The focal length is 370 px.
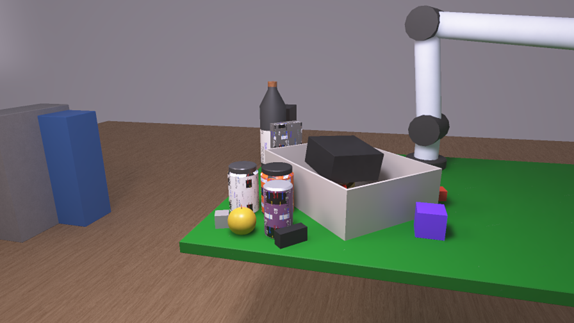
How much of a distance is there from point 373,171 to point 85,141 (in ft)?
7.106

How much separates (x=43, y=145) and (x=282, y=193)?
228.2 cm

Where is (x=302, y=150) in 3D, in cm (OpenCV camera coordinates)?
(5.0, -3.4, 118.3)

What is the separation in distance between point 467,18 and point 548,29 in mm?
217

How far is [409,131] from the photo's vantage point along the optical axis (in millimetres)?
1294

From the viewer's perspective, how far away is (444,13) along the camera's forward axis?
1.177m

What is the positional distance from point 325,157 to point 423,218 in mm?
295

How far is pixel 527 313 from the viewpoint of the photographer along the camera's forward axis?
1667mm

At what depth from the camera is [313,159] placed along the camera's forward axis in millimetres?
1047

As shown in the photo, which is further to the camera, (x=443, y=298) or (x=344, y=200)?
(x=443, y=298)

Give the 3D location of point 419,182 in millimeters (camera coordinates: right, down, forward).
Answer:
(321, 51, 895)

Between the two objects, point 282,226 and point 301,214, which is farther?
point 301,214

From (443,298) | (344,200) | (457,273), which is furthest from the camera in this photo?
(443,298)

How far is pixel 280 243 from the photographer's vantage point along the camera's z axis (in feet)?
2.572

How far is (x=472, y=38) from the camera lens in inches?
44.89

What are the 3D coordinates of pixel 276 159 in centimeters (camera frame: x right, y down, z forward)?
(-3.0, -0.6, 105.9)

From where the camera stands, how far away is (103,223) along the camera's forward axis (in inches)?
101.73

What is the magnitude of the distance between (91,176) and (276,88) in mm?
1915

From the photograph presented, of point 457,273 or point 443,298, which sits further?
point 443,298

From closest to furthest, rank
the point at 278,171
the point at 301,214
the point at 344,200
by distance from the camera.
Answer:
the point at 344,200 → the point at 278,171 → the point at 301,214

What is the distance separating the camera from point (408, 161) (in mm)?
1013

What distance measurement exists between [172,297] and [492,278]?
152.7 centimetres

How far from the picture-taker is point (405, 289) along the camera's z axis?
184.3 centimetres
